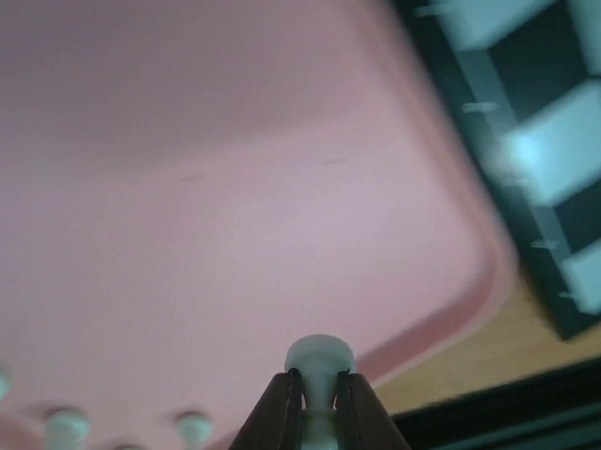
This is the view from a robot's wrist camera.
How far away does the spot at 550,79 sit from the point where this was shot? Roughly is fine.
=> 0.13 metres
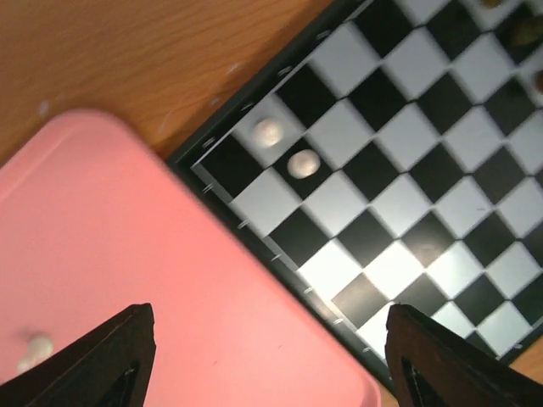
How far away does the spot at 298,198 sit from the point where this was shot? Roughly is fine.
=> 0.21 metres
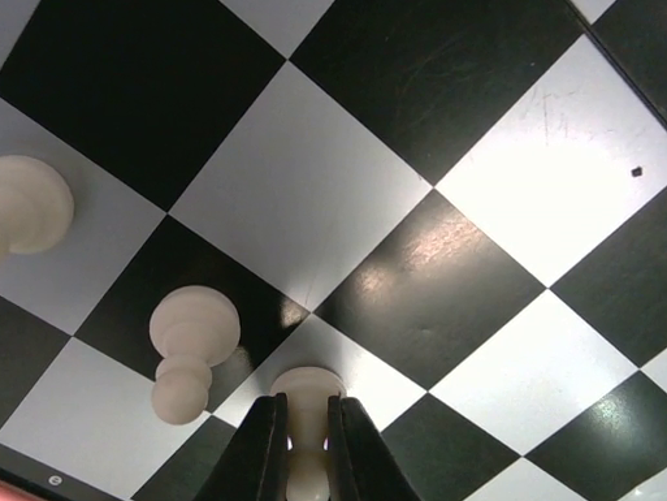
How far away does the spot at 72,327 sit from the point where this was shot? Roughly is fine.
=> 0.09 metres
